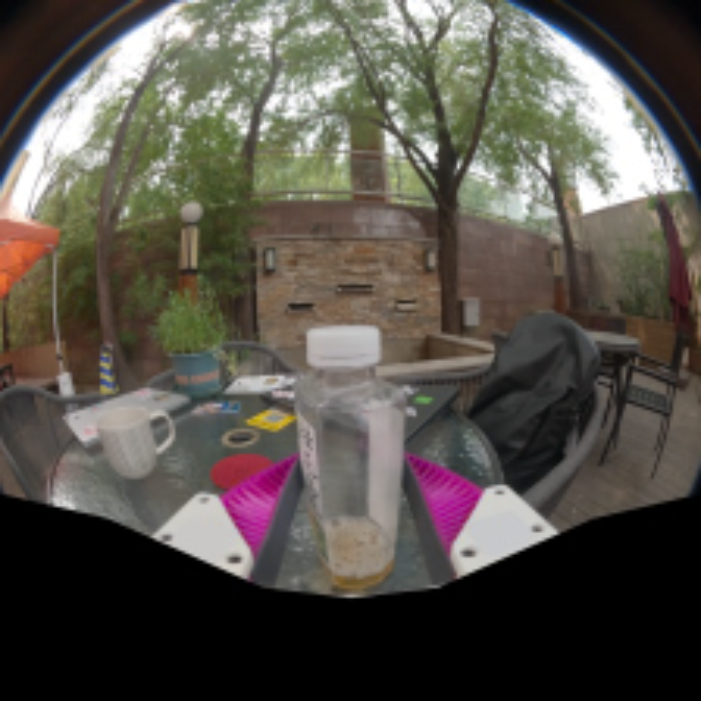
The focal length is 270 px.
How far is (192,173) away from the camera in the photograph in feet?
7.68

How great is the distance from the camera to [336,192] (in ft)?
10.90

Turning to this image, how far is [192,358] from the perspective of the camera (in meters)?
0.57

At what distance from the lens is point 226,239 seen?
261.7 centimetres

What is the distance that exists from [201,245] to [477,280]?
13.274 feet

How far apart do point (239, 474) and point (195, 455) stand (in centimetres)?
9.3

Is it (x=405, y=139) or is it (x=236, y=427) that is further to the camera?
(x=405, y=139)

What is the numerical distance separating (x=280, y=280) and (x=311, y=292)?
41.8 cm

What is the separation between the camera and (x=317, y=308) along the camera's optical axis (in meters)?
3.35

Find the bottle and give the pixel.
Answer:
(352, 439)

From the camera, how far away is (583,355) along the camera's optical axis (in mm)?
384

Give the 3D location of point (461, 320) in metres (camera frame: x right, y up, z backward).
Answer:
(1.741, 0.443, -4.099)

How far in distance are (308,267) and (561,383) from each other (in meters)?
3.17

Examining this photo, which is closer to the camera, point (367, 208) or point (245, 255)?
point (245, 255)

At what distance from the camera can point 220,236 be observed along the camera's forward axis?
258.3cm

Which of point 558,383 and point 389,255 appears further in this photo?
point 389,255

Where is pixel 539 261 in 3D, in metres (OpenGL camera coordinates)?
(3.984, 1.852, -4.558)

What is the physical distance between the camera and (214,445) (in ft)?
1.22
